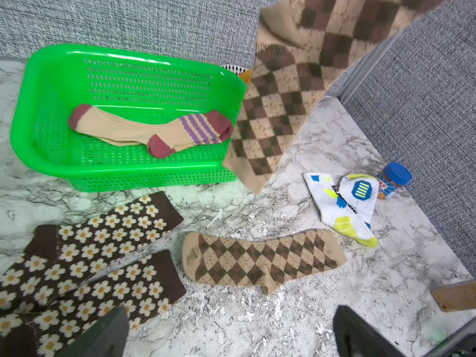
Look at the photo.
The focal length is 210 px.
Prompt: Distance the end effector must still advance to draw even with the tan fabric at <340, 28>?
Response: 5.4 inches

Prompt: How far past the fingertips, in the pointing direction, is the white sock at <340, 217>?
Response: 12.8 inches

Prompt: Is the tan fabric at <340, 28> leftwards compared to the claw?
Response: no

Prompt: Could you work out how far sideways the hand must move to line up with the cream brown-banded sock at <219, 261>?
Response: left 0.5 inches

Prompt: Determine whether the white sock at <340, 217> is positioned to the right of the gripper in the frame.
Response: yes

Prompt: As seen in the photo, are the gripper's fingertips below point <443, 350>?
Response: no

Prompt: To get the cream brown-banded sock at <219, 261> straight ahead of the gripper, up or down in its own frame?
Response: down

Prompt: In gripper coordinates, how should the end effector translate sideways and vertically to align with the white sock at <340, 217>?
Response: right 9.5 inches and down 6.2 inches

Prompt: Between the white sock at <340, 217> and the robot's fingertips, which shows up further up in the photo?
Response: the white sock at <340, 217>

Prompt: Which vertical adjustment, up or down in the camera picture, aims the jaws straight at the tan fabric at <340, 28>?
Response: up

